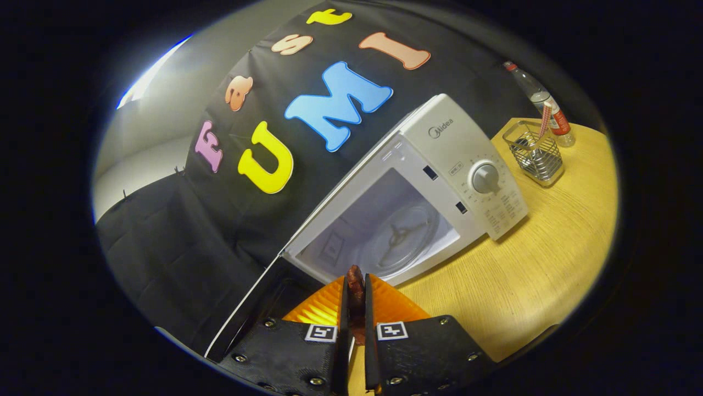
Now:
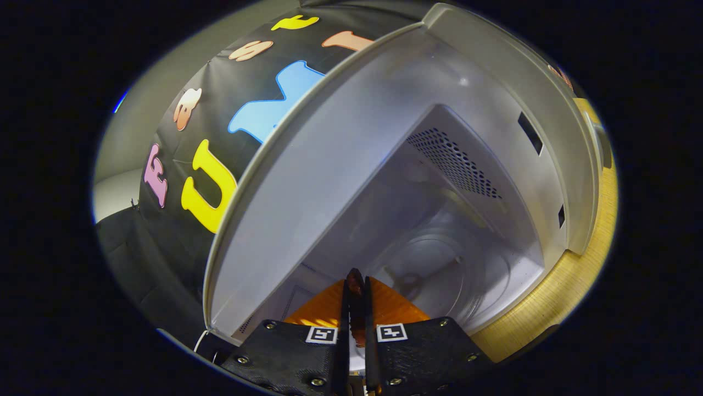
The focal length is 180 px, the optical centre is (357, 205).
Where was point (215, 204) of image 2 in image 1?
[271, 171]
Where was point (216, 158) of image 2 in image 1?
[274, 136]
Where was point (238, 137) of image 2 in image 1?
[294, 123]
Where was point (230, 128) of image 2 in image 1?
[287, 115]
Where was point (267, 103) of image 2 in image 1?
[316, 98]
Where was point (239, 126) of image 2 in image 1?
[294, 114]
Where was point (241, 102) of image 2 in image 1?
[294, 93]
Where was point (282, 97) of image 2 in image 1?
[329, 94]
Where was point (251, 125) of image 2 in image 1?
[305, 114]
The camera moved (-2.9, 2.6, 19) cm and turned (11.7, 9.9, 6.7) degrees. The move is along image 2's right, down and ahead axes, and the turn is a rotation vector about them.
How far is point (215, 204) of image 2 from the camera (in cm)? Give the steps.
In image 1: (271, 171)
Lens distortion: too large to triangulate
Estimated depth ≈ 46.1 cm
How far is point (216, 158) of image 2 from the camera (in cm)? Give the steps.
In image 1: (274, 136)
Lens distortion: too large to triangulate
Estimated depth ≈ 43.1 cm
